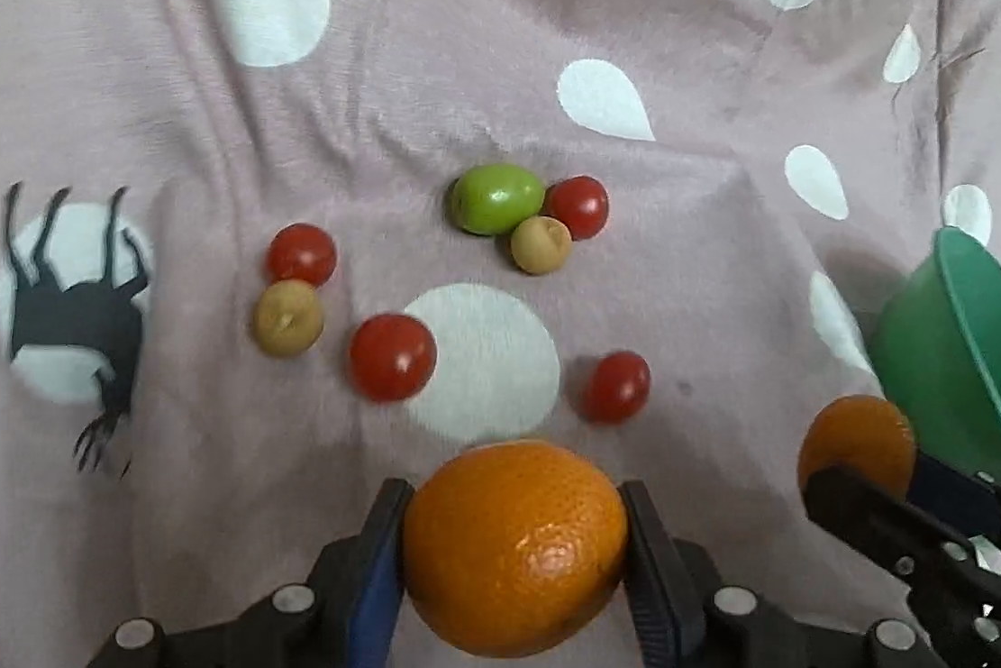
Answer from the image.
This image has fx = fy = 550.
To fit around the green fruit, the fingers should spread 4.2 centimeters.
